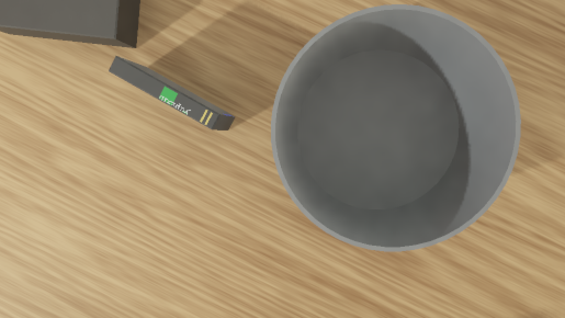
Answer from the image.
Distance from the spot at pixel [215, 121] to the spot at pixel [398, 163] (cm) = 11
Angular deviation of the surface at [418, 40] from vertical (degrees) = 10
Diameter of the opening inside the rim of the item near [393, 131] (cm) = 11
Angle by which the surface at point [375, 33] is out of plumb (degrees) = 9
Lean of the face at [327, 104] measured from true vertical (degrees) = 90
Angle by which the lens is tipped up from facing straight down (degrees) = 5
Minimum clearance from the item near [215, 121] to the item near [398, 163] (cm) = 3
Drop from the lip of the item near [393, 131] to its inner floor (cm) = 6
